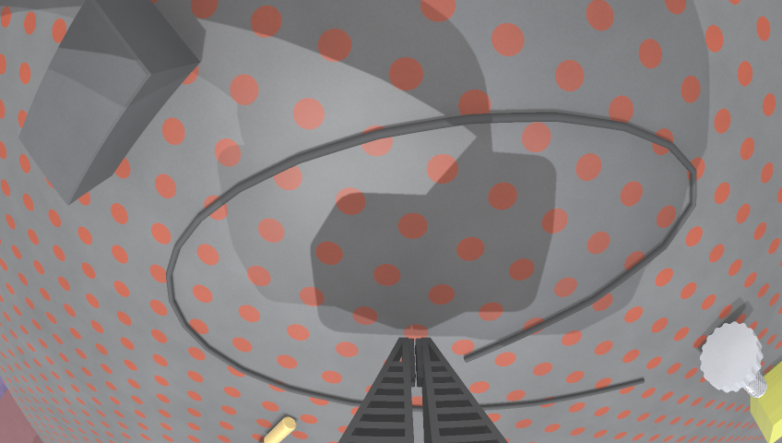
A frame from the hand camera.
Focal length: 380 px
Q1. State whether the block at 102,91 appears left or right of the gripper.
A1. Left, no doubt.

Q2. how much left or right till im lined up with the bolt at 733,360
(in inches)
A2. That's 7 in to the right.

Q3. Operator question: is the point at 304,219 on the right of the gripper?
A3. No

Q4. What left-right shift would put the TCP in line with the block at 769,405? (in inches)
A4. Something like 11 in to the right.

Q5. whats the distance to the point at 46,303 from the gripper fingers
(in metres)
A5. Roughly 0.23 m.

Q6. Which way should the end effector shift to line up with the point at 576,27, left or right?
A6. For the point at 576,27, it's right.

